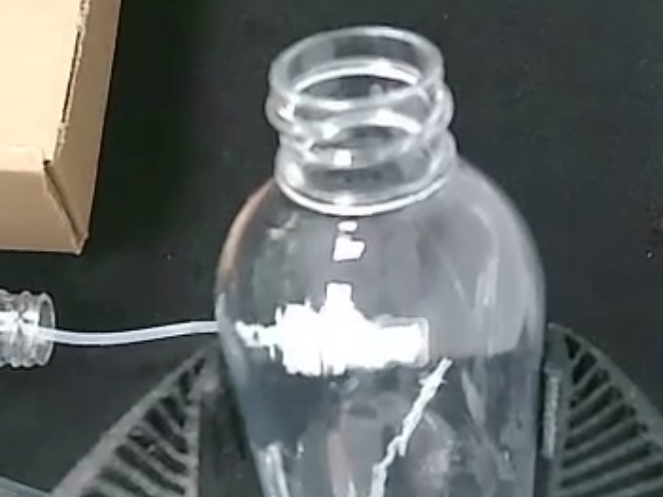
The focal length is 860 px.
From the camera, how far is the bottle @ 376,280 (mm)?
About 108 millimetres
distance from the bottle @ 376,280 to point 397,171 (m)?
About 0.014 metres
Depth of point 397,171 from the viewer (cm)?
About 10.6 centimetres
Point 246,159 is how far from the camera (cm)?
About 28.3 centimetres
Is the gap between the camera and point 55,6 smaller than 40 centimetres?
Yes
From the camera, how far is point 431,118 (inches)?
About 4.2 inches
